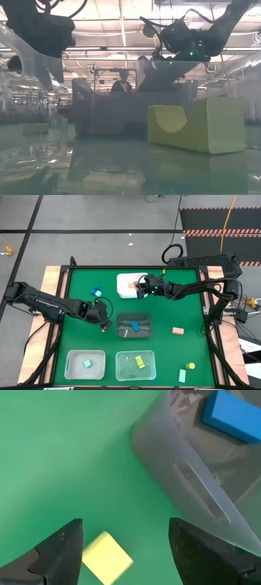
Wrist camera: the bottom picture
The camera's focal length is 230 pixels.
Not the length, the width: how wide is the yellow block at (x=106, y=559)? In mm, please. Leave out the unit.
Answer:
35
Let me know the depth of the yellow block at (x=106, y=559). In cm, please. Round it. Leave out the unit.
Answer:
18
